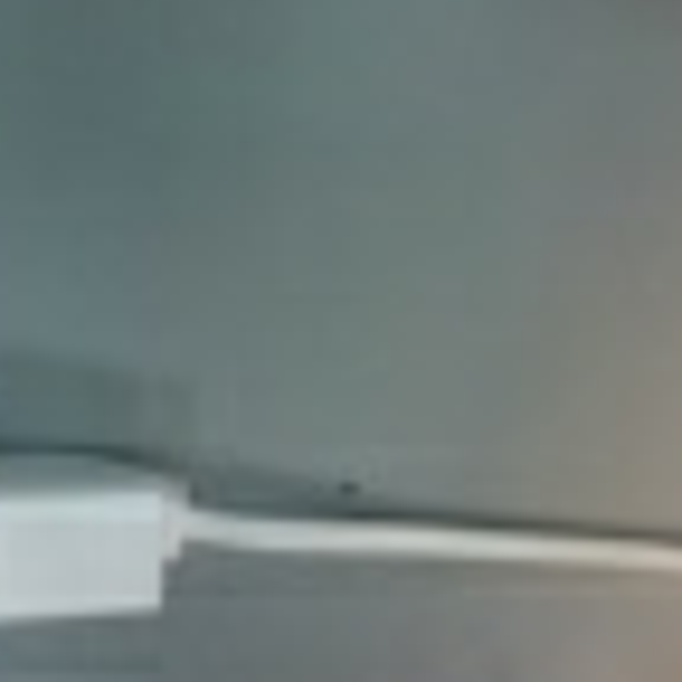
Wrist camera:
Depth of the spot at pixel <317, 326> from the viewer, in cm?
29.9
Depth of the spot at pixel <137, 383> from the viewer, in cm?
30.1
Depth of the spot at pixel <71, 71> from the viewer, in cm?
27.2
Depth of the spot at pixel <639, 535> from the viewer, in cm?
32.7
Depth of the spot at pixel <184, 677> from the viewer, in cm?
33.6
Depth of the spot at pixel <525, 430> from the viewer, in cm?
31.3
